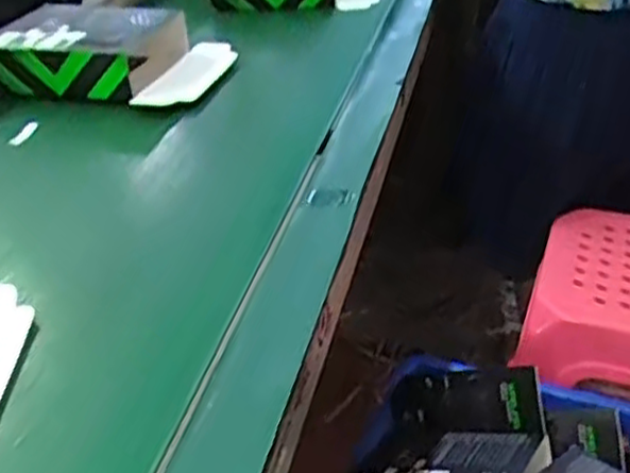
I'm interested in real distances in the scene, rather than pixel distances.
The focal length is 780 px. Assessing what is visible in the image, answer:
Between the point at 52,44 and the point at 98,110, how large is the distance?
87 millimetres

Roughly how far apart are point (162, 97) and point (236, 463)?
53.0cm

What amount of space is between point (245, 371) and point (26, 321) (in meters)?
0.161

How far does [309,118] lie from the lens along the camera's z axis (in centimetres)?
84.3

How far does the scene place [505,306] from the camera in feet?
5.474

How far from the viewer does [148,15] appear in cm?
96.3

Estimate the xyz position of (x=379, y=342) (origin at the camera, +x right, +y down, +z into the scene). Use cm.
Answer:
(14.5, 23.8, 174.7)

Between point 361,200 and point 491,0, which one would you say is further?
point 491,0

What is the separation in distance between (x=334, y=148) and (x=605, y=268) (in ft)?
1.735

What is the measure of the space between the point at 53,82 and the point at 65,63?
0.111ft

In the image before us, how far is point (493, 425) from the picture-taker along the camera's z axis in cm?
86.9

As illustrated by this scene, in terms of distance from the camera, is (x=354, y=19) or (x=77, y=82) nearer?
(x=77, y=82)

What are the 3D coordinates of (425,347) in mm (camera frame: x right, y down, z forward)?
(251, 251, 1770)

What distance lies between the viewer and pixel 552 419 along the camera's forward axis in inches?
33.75

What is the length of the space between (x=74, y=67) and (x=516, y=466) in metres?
0.618

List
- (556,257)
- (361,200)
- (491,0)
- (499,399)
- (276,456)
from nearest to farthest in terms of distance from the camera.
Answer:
(276,456)
(361,200)
(499,399)
(556,257)
(491,0)

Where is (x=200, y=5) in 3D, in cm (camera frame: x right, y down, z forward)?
(-17.8, -35.9, 122.6)

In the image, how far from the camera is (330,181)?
0.696 meters

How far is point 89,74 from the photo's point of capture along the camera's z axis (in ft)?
2.834

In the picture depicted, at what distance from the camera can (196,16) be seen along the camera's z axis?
4.052 ft

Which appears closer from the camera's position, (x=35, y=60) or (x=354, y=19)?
(x=35, y=60)

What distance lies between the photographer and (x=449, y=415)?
896 mm

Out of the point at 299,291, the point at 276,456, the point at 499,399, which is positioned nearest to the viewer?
the point at 276,456
